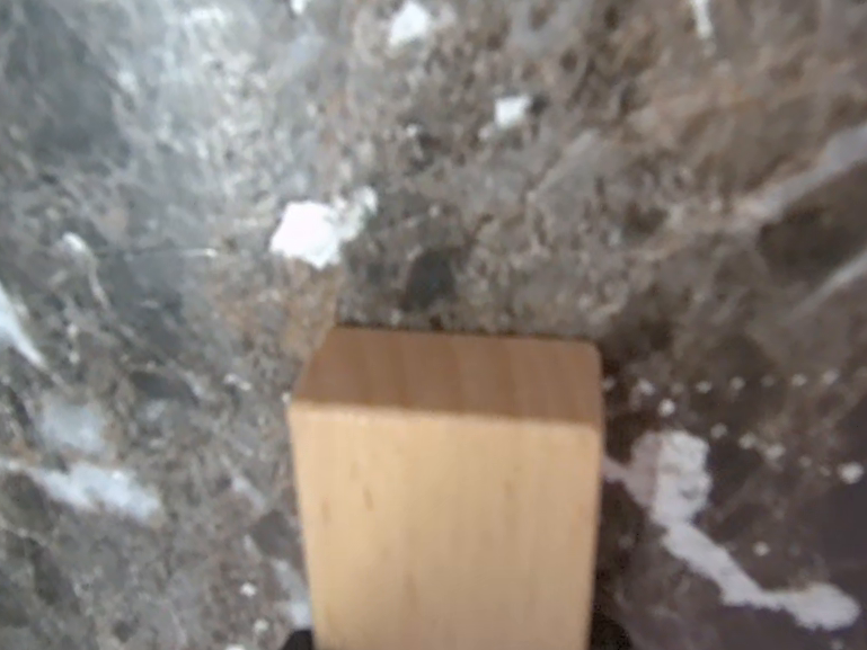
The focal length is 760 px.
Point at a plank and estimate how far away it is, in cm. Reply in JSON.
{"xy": [445, 432], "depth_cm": 7.2}
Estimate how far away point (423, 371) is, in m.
0.076
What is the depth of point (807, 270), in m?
0.073
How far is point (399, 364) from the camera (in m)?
0.077
